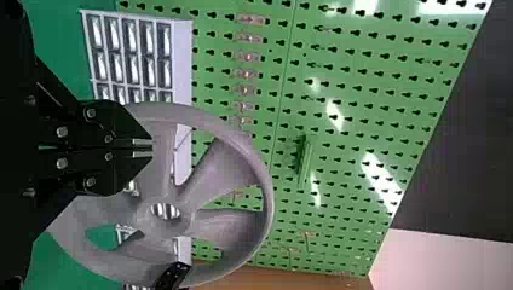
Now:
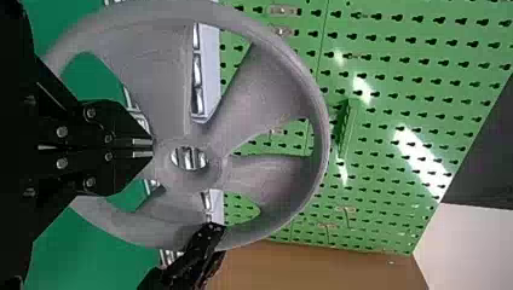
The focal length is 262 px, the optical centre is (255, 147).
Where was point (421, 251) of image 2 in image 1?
[376, 274]
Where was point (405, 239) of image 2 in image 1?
[361, 262]
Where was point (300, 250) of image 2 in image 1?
[264, 274]
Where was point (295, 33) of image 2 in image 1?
[260, 75]
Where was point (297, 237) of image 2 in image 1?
[261, 261]
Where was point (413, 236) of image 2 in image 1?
[367, 259]
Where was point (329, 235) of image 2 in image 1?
[292, 258]
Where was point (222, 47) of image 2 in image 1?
[194, 84]
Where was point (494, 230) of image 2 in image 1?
[437, 253]
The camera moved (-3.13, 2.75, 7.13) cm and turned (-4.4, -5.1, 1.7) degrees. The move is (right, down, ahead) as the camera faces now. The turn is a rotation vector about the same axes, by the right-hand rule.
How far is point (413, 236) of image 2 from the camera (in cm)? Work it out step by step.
In image 1: (367, 259)
Lens distortion: small
With the camera's turn undone = (367, 259) rotated by (4.4, 5.1, -1.7) degrees = (395, 236)
Parallax in x = 395 - 413 = -18 px
Pixels from centre = 395 - 255 = 140 px
Depth = (focal length * move right - pixels from centre * move ahead) / parallax = (262 * (-3.13) - 140 * 7.13) / (-18) = (-820.06 - 998.2) / (-18) = -1818.26 / (-18) = 101.0 cm
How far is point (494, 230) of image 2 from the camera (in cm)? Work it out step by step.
In image 1: (437, 253)
Lens distortion: small
With the camera's turn undone = (437, 253) rotated by (4.4, 5.1, -1.7) degrees = (471, 231)
Parallax in x = 471 - 494 = -23 px
Pixels from centre = 471 - 255 = 216 px
Depth = (focal length * move right - pixels from centre * move ahead) / parallax = (262 * (-3.13) - 216 * 7.13) / (-23) = (-820.06 - 1540.08) / (-23) = -2360.14 / (-23) = 102.6 cm
